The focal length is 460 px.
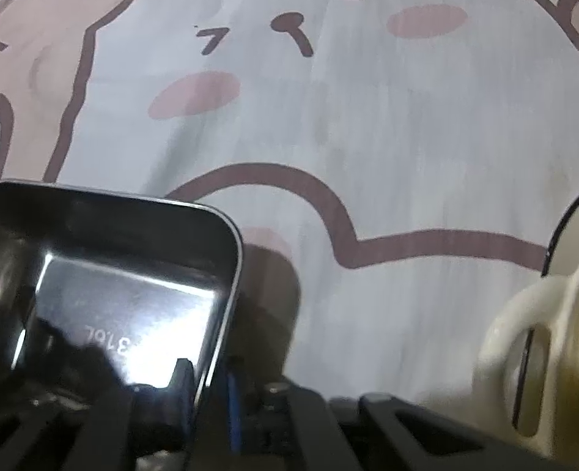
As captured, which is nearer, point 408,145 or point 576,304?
point 576,304

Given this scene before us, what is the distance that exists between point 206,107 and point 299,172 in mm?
65

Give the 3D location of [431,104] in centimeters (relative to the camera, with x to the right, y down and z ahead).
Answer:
(7.3, -6.6, 21.6)

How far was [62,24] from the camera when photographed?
0.940 ft

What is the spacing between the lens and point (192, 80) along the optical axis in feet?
0.792

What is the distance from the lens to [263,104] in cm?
22.9

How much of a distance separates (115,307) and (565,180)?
0.218 metres

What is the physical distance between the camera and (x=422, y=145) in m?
0.209

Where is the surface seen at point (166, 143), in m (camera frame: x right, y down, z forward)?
(-0.063, -0.048, 0.227)

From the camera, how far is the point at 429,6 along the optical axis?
0.242 meters

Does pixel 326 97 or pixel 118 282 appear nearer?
pixel 118 282

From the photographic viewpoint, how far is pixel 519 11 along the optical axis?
0.235 metres

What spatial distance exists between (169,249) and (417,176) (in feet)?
0.376

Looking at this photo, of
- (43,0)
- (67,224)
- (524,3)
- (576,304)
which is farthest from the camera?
(43,0)

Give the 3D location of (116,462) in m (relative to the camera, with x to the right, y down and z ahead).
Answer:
(-0.026, 0.035, 0.061)

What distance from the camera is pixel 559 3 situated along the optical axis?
236 mm

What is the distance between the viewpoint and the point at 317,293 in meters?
0.189

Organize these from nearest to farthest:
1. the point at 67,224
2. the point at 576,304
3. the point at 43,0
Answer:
the point at 576,304
the point at 67,224
the point at 43,0

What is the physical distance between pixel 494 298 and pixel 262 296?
0.328 ft

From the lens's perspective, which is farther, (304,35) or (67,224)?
(304,35)

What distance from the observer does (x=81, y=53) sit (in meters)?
0.268

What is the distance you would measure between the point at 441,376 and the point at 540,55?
0.188 meters

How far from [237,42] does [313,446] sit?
0.232m
